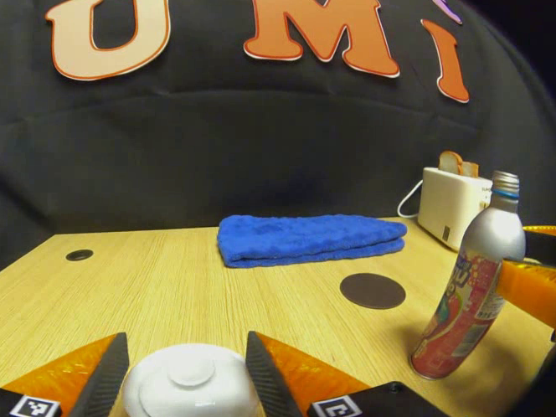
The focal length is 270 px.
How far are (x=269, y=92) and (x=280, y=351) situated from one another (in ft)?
1.61

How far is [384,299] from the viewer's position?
12.31 inches

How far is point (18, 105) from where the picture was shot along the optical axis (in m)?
0.33

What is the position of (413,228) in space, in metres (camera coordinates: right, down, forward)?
(0.342, 0.043, 0.603)

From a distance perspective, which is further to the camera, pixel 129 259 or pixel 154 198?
pixel 154 198

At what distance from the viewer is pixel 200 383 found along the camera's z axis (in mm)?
99

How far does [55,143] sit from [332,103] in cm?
58.4

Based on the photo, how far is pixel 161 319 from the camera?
0.25m

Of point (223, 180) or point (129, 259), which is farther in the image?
point (223, 180)

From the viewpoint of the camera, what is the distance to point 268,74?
46.6cm

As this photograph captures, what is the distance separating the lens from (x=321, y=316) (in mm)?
283

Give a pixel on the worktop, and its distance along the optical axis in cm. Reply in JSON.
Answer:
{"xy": [165, 293], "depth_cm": 31.0}

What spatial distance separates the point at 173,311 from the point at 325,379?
23.4 cm

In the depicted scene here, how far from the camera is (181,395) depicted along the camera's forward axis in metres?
0.09

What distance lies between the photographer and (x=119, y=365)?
0.10 metres

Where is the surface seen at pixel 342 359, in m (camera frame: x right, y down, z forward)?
(0.073, 0.150, 0.209)

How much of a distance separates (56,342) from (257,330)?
214 mm

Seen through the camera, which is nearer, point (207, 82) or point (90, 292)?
point (90, 292)
